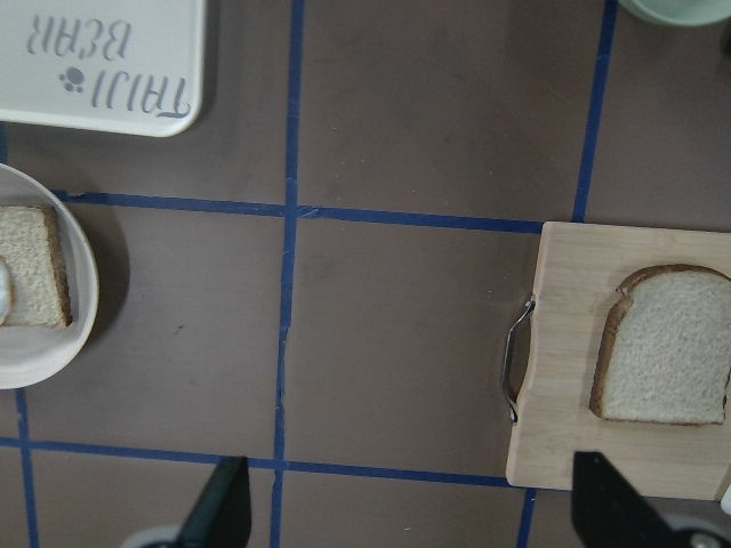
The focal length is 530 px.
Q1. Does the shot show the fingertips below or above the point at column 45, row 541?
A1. above

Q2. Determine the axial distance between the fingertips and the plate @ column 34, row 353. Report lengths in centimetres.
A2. 31.1 centimetres

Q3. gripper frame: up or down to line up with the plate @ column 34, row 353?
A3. down

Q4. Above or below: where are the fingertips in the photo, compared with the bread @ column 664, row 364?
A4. below

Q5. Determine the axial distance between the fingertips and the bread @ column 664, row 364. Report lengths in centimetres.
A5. 27.1 centimetres

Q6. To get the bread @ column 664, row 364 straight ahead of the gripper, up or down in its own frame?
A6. down

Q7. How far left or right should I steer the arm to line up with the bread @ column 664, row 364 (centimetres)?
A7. 23.1 centimetres to the right

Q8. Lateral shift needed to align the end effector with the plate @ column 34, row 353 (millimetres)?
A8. 312 millimetres to the left

